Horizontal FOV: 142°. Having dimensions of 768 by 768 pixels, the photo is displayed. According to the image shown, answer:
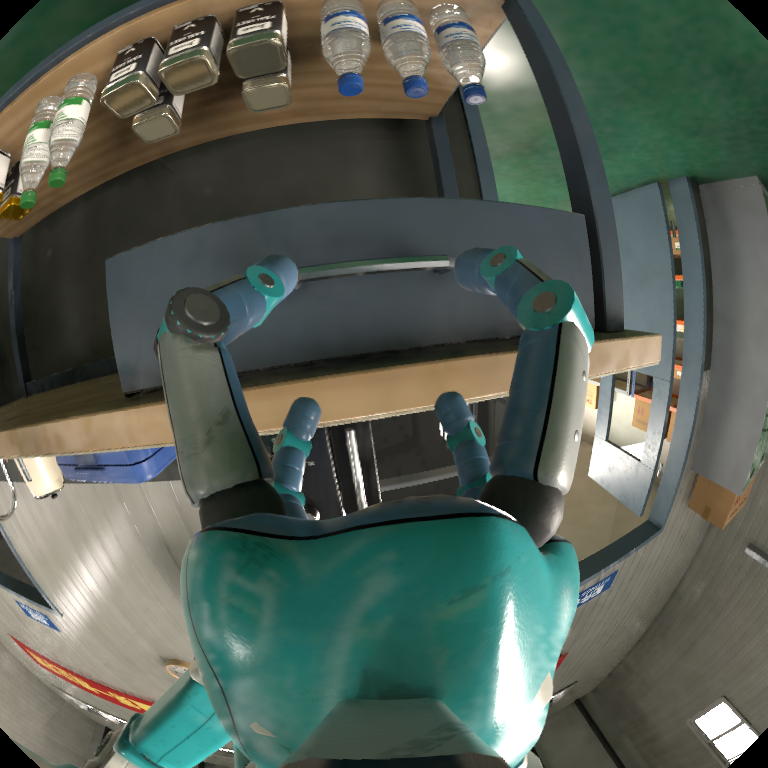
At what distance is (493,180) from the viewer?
715 millimetres

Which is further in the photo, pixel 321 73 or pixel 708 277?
pixel 708 277

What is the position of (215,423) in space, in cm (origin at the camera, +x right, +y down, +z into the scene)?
(-2.8, 0.7, 4.7)

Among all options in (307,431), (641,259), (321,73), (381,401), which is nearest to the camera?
(307,431)

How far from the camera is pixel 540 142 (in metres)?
0.950

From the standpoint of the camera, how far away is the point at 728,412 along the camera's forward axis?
99.8 cm

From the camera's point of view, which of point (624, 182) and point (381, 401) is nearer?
point (381, 401)

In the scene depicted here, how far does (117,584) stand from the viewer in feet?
2.641

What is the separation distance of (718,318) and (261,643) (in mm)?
2224

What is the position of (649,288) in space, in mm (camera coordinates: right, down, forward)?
(1622, -583, 1344)

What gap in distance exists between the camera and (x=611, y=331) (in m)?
0.286

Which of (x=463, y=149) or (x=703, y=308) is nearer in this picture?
(x=463, y=149)

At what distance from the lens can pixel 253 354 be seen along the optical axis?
220 millimetres

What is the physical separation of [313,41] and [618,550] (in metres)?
2.491

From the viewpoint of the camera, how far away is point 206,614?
0.093 feet

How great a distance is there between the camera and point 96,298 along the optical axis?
604 mm

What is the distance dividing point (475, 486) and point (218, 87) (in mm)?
744

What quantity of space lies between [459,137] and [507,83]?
0.972ft

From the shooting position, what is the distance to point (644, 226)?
4.065 ft

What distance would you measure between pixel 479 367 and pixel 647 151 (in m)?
1.654

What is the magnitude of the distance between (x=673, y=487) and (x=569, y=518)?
4.996ft

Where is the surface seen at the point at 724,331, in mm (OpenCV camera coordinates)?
(1952, -301, 983)

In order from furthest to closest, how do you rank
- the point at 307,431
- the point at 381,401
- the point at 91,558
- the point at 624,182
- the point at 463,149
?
the point at 624,182 → the point at 91,558 → the point at 463,149 → the point at 381,401 → the point at 307,431
